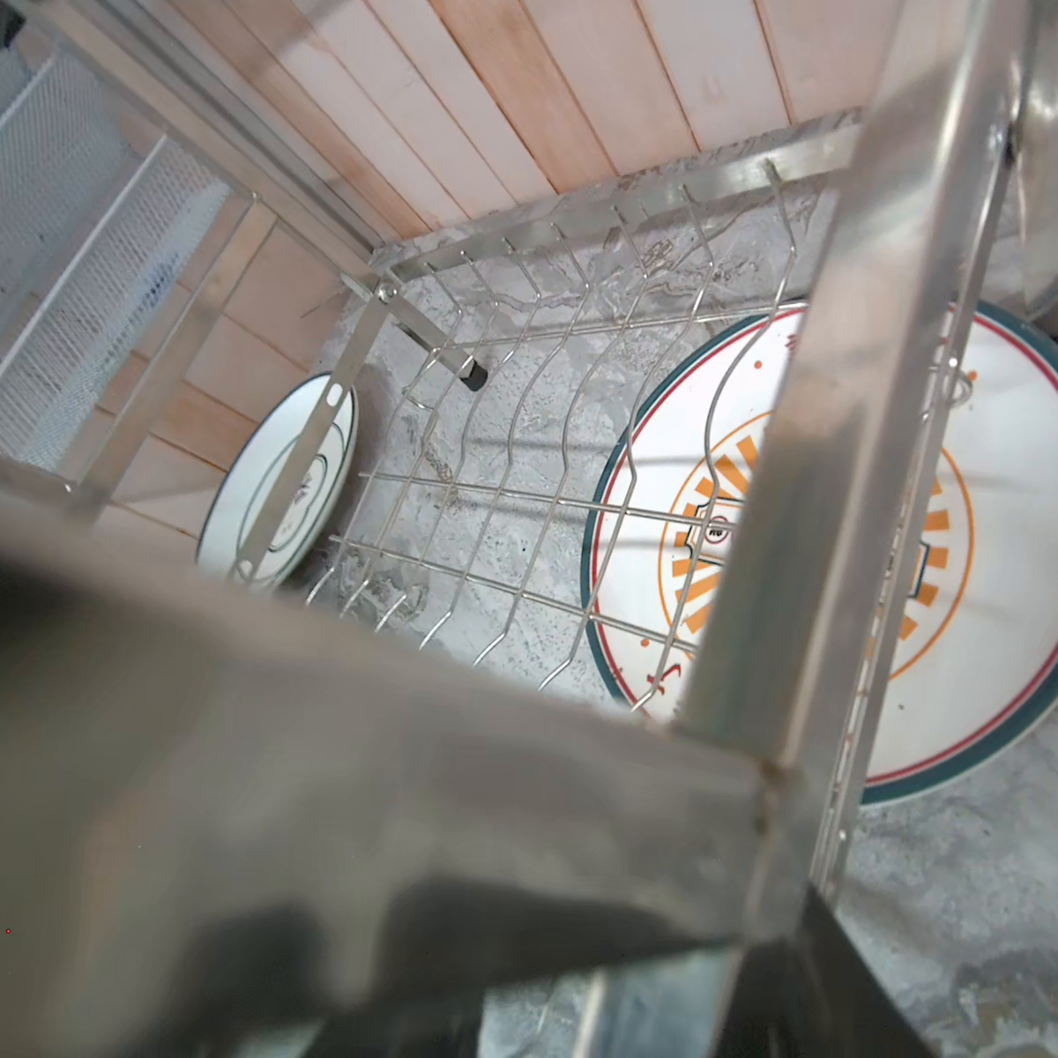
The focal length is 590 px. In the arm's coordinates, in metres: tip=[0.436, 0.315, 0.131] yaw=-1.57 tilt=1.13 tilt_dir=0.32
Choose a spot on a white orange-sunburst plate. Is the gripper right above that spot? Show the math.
White orange-sunburst plate: at (1023, 523)
Where the gripper would land: (820, 882)
Error right in the picture ≈ 0.080 m
Error up in the picture ≈ 0.085 m
Picture right, in the arm's axes = (cos(yaw), sin(yaw)) = (cos(-1.57), sin(-1.57)) = (0.001, -1.000)
Picture up, in the arm's axes = (-sin(yaw), cos(yaw)) = (1.000, 0.001)
Move = error right × picture right + error up × picture up = 0.080 × (0.001, -1.000) + 0.085 × (1.000, 0.001) = (0.085, -0.080) m
New position = tip + move = (0.436, 0.315) + (0.085, -0.080) = (0.521, 0.235) m
Length of the move = √(0.085² + (-0.080)²) = 0.117 m
Lined up (within 0.02 m)? 0.117 ≥ 0.02, so no
